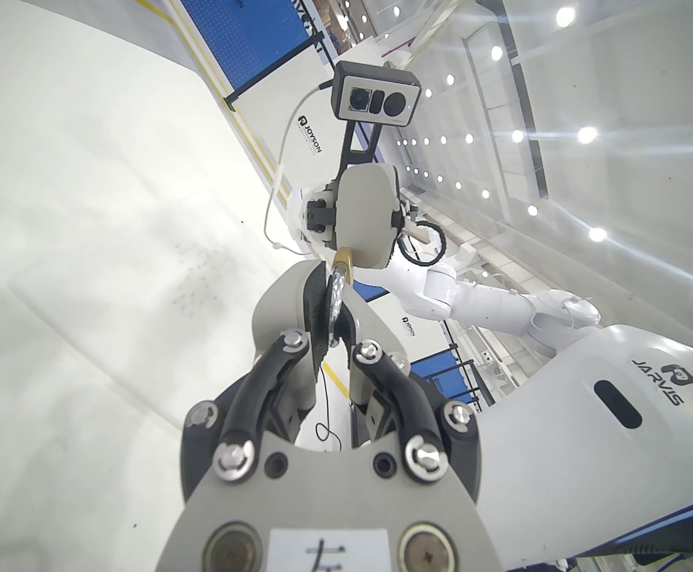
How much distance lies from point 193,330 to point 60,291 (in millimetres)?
114

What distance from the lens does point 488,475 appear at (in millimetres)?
354

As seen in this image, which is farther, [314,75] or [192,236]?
[314,75]

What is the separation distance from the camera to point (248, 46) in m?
2.338

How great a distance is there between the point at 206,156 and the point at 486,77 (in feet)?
25.195

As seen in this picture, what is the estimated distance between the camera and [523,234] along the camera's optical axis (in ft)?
23.468

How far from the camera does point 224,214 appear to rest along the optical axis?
0.419 m

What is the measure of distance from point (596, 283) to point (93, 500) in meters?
8.744

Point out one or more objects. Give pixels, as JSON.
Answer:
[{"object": "lock", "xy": [342, 267]}]

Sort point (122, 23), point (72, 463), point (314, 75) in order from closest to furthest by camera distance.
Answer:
point (72, 463)
point (122, 23)
point (314, 75)

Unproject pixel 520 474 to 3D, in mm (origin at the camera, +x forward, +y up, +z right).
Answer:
(336, -259, 253)

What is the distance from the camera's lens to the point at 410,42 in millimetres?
6358

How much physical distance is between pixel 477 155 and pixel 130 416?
861.9 centimetres

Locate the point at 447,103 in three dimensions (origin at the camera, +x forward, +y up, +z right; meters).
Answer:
(6.717, 4.920, 2.968)

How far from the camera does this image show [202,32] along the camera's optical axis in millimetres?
2264

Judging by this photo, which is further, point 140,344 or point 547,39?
point 547,39

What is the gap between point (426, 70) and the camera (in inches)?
264.14

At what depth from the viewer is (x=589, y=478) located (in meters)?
0.287
